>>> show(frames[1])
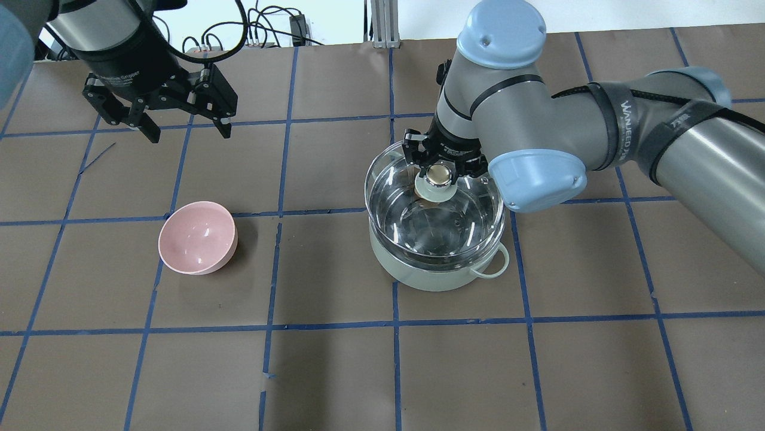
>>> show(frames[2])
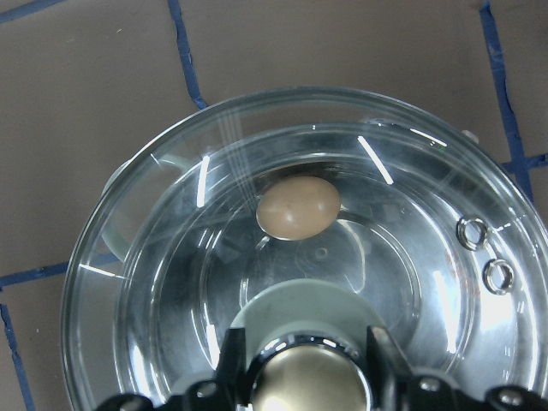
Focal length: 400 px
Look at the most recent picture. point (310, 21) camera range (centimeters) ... 32.1
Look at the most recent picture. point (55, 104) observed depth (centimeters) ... 35.8
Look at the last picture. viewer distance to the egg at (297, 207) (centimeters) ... 26.0
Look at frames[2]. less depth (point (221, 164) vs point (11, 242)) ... point (221, 164)
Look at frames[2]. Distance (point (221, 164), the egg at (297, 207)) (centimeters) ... 6.1
